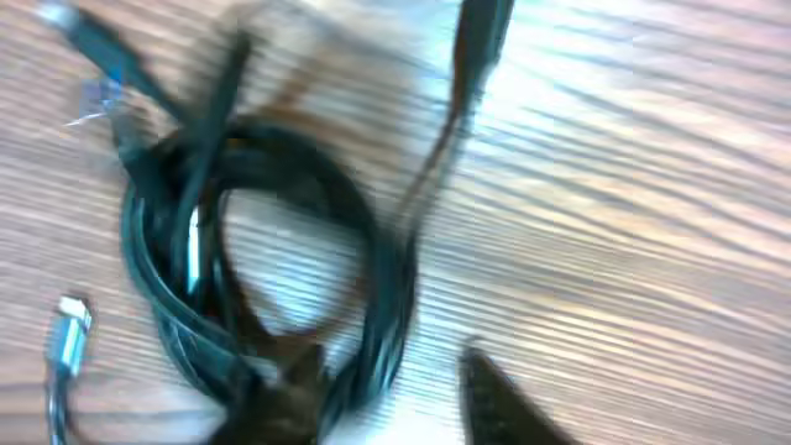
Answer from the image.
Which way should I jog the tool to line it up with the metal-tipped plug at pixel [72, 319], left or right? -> Left
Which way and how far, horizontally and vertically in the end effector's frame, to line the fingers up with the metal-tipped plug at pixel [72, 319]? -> Left 13.0 centimetres, down 3.3 centimetres
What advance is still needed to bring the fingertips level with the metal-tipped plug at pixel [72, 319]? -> About 5.6 centimetres
